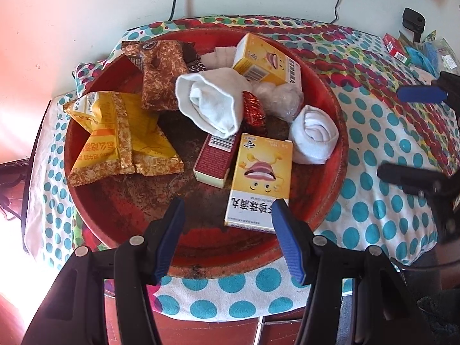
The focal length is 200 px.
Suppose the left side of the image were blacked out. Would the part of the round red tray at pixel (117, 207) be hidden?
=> Yes.
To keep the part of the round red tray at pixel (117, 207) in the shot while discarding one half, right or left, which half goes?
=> Right.
